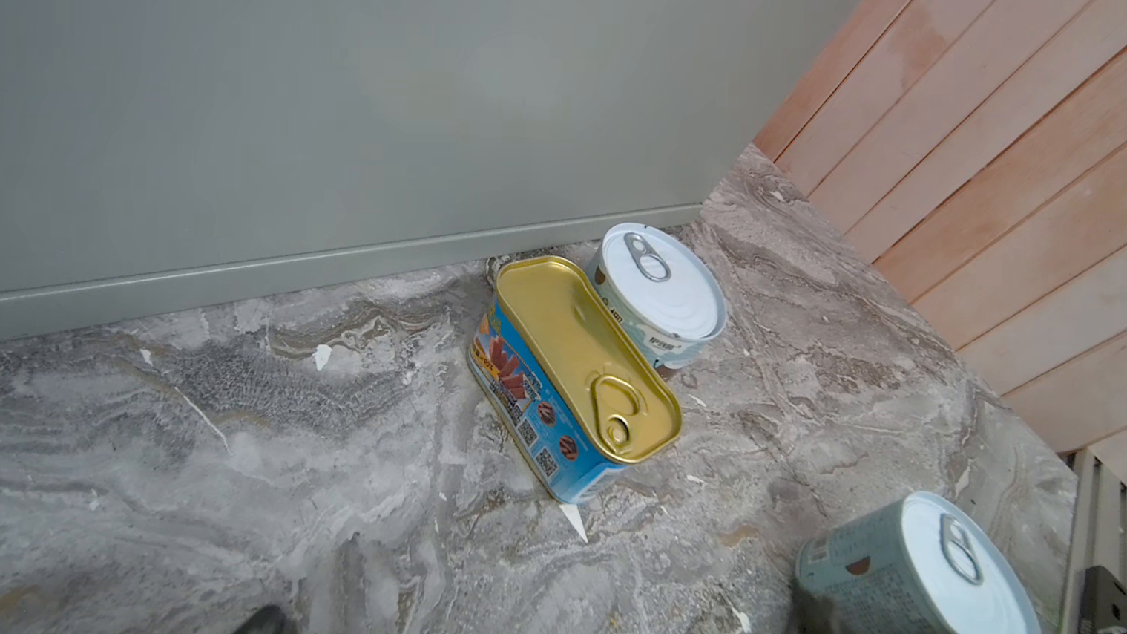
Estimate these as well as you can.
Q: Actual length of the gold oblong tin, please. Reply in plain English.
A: I'd guess 10 centimeters.
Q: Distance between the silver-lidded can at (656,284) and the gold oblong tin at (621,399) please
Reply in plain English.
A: About 7 centimeters, straight-line.
